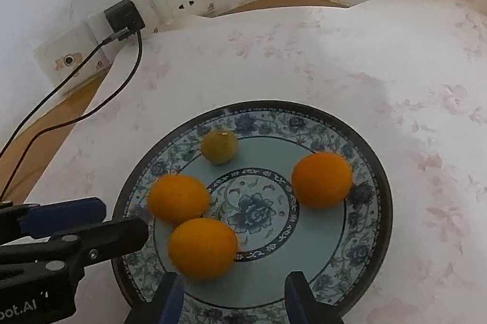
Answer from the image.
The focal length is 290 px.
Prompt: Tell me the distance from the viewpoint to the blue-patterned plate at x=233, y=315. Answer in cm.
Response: 14.8cm

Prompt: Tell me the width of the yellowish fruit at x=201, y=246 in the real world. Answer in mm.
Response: 37mm

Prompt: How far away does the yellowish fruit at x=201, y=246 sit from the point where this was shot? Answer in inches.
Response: 5.8in

